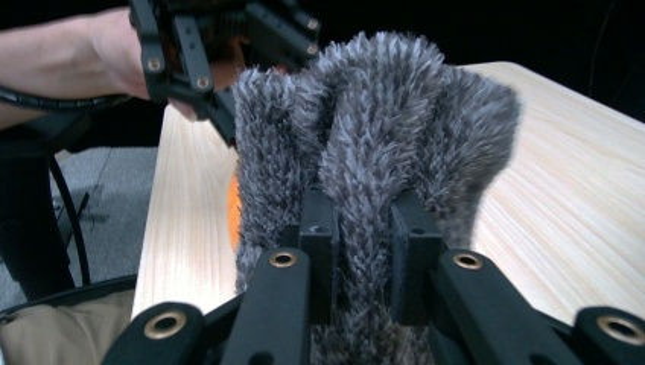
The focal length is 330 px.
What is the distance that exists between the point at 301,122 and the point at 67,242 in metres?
1.350

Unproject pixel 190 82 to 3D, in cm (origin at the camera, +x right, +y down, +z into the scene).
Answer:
(-6.1, -4.7, 15.4)

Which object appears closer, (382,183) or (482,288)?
(482,288)

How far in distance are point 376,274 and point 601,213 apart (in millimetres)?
325

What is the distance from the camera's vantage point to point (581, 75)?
4.096 ft

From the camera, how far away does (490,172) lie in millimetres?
91

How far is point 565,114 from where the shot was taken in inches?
17.59

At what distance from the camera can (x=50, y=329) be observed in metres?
0.294

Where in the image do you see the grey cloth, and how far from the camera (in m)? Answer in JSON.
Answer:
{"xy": [371, 143], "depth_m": 0.081}

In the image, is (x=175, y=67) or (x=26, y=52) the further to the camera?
(x=26, y=52)

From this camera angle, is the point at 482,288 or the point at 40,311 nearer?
the point at 482,288

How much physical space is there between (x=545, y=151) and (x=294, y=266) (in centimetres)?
41.3

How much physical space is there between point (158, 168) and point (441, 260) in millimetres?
350

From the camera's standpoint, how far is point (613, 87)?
1.280 m

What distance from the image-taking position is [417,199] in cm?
8.5

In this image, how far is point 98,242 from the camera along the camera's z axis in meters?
1.135

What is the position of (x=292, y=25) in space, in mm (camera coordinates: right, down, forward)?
(-17, -95, 197)

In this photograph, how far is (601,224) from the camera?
11.37 inches
